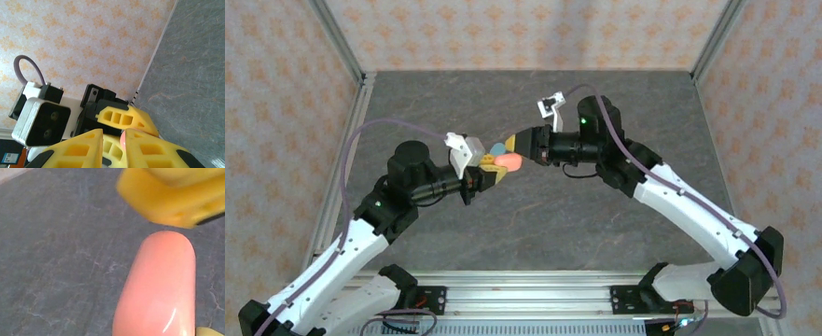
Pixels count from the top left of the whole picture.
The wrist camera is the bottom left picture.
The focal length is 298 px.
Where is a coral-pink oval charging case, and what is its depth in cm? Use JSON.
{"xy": [155, 307], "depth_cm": 7.2}
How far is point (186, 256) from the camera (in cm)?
9.6
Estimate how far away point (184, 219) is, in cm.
9.4
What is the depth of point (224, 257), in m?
0.569
